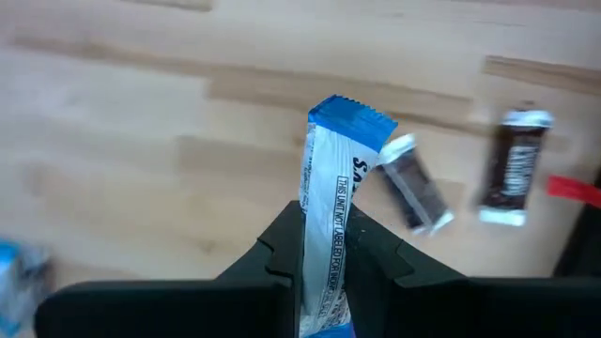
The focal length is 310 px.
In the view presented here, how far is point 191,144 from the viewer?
230 millimetres

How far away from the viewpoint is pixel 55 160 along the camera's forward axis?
246 mm

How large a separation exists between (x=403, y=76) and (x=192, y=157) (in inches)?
6.39

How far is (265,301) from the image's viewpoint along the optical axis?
37mm

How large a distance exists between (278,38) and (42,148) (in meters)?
0.211

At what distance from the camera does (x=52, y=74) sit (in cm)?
22.6

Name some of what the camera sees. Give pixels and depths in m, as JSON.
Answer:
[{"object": "blue-and-white candy", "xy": [328, 188], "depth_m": 0.086}]

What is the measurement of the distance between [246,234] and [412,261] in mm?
196

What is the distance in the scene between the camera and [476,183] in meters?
0.214

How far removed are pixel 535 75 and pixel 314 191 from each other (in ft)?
0.628

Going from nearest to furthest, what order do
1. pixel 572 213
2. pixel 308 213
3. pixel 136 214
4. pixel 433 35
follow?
pixel 308 213
pixel 433 35
pixel 572 213
pixel 136 214

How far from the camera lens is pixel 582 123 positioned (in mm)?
196

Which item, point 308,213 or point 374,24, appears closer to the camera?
point 308,213

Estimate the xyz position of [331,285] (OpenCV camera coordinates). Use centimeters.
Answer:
(1.0, 3.4, 8.7)

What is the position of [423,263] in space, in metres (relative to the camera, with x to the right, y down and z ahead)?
(0.026, 0.020, 0.063)

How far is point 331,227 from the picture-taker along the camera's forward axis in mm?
86

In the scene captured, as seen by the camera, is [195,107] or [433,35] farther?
[195,107]

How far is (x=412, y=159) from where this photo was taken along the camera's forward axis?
204 mm
